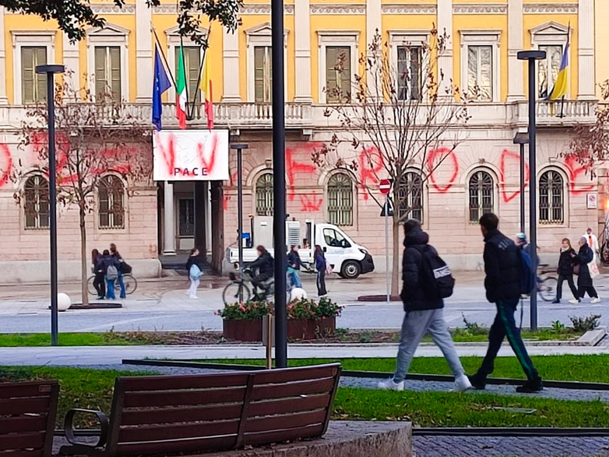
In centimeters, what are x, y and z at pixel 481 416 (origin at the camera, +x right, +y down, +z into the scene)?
(160, 169, 1210)

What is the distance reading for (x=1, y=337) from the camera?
25066 mm

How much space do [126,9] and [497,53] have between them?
45.6 feet

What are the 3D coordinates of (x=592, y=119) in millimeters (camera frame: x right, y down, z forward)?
(10599, -4005, 49562)

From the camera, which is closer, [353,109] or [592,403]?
[592,403]

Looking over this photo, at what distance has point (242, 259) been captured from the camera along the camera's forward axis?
44.1m

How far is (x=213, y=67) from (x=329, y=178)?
5900mm

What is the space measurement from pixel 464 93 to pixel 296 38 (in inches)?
255

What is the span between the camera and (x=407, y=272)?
13869mm

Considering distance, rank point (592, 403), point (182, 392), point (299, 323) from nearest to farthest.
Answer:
point (182, 392) → point (592, 403) → point (299, 323)

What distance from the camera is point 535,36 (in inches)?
1978

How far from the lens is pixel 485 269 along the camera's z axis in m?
14.2

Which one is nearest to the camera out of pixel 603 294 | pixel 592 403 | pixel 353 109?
pixel 592 403

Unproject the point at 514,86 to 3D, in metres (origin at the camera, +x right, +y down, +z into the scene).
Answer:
(7.86, -5.32, 50.23)

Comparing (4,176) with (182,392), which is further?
(4,176)

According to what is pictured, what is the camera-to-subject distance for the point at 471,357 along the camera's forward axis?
1853 cm

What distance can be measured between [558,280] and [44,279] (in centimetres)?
2094

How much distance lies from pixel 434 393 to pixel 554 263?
3686 centimetres

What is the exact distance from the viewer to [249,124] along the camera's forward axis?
48.2m

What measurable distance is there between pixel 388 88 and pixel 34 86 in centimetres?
1410

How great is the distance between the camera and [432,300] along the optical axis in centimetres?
1394

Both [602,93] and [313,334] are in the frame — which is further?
[602,93]

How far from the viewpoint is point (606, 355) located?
18.8 m
